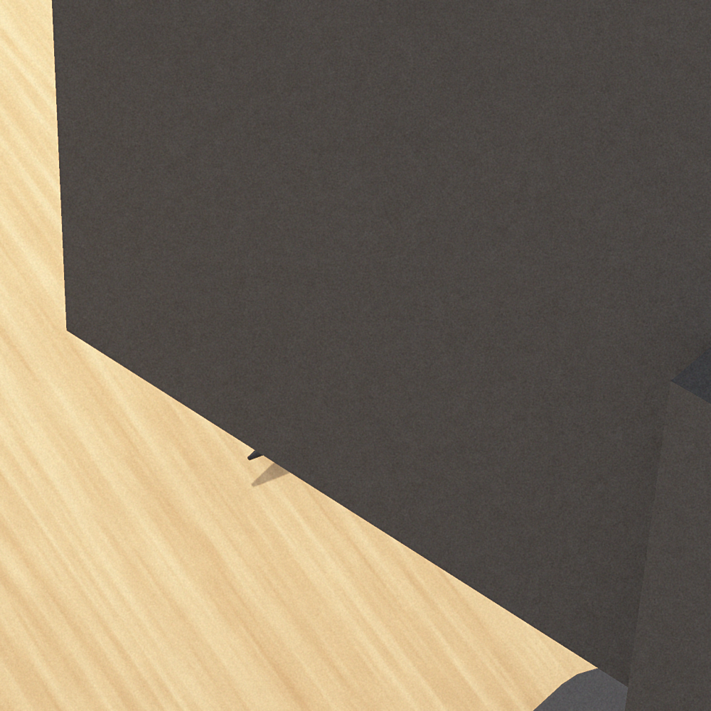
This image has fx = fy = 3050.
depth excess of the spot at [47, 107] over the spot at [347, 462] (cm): 35.6
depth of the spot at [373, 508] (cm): 105.9
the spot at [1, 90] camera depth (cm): 141.9
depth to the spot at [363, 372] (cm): 102.2
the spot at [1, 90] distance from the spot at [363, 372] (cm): 45.0
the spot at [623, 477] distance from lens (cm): 95.7
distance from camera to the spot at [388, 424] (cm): 102.7
